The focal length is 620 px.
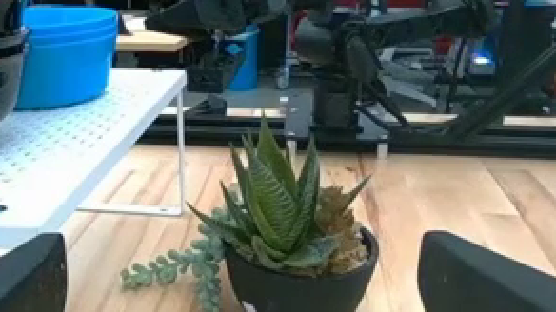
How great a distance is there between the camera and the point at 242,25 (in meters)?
0.598

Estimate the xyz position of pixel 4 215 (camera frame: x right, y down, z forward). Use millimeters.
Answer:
(-119, 26, 255)

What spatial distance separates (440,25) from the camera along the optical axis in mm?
839

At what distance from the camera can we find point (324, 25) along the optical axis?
2.392ft

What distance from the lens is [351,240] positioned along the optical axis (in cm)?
39.5

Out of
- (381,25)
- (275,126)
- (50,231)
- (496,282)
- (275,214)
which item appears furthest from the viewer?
(275,126)

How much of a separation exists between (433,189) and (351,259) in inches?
12.35

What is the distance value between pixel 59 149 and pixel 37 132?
4.0cm

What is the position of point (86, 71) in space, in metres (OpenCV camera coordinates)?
(-0.142, -0.063, 0.441)

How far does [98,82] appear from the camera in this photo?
456 mm

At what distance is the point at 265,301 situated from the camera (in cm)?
40.0

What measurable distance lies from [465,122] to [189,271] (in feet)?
1.499

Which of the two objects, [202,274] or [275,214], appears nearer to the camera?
[275,214]

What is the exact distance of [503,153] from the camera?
79.9cm

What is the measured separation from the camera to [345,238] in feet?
1.284

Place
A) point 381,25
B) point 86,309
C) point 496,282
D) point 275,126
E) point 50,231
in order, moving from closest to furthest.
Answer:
point 496,282, point 50,231, point 86,309, point 381,25, point 275,126

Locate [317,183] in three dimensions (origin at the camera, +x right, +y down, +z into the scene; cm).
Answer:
(2.2, 1.7, 38.8)

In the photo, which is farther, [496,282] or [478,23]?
[478,23]

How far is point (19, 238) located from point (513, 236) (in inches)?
18.11

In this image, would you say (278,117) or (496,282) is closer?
(496,282)

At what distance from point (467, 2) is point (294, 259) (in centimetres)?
59.2

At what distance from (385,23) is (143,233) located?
39.2cm

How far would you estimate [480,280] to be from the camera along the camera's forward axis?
3.65 inches
